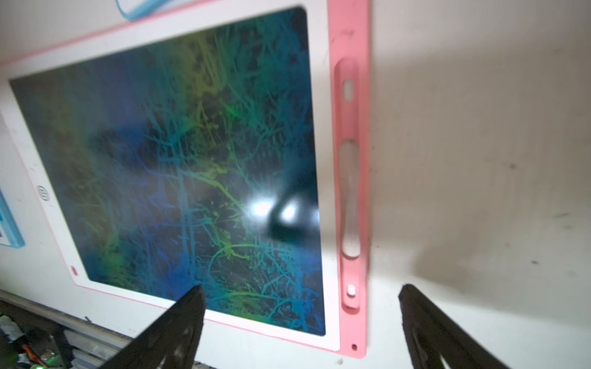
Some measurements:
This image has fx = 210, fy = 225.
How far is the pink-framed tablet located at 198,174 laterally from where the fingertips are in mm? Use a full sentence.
Seen from the wrist camera, the pink-framed tablet located at 198,174 is offset from the fingertips by 61 mm left.
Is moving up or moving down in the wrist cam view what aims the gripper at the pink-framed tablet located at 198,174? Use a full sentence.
Going by the hand-eye camera, the hand must shift toward the pink-framed tablet located at 198,174 up.
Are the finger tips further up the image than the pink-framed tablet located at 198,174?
No.
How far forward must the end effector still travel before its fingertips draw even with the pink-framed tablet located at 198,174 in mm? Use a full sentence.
The pink-framed tablet located at 198,174 lies ahead of the gripper tips, along the gripper axis, by 50 mm.
